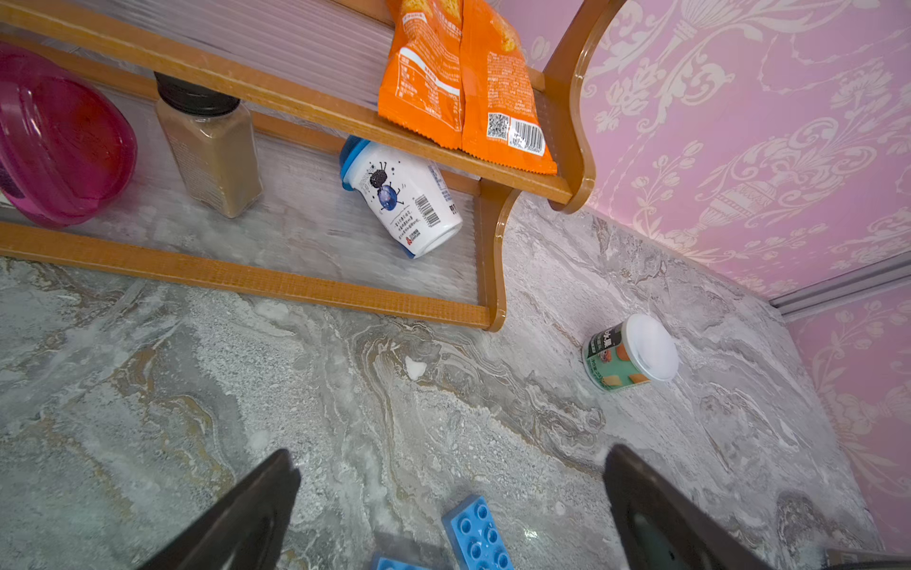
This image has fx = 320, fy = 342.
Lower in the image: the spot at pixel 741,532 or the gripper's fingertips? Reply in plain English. The spot at pixel 741,532 is lower in the image.
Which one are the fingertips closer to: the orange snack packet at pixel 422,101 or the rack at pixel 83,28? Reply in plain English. the orange snack packet
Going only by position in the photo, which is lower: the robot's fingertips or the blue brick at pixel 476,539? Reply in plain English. In the photo, the blue brick at pixel 476,539 appears lower than the robot's fingertips.
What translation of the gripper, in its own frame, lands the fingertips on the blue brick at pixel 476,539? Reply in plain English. Should be 18 mm right, 176 mm down and 66 mm forward.
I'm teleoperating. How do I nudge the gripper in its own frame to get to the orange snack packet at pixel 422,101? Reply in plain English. In the gripper's own frame, the offset from the fingertips to the orange snack packet at pixel 422,101 is 17 mm left, 91 mm up and 146 mm forward.
